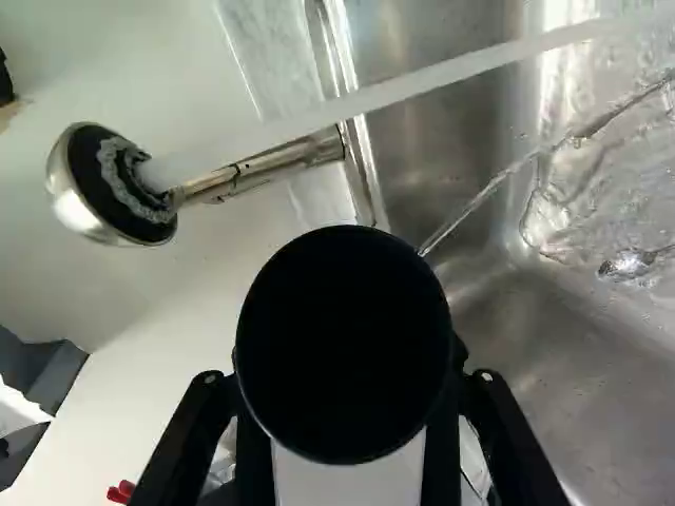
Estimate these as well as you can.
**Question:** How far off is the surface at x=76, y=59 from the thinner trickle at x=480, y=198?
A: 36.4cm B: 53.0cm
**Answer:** B

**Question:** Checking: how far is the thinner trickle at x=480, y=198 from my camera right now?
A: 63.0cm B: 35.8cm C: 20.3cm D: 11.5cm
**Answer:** B

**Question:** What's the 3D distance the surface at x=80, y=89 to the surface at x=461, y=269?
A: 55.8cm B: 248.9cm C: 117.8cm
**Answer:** A

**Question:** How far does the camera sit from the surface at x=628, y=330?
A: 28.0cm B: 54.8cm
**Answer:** A

